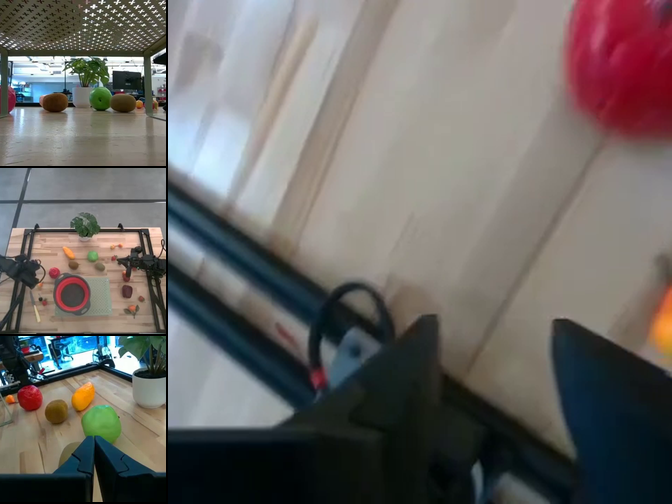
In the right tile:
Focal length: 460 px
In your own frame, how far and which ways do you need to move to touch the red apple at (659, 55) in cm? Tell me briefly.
6.5 cm right, 6.9 cm up and 8.4 cm forward to reach the red apple at (659, 55).

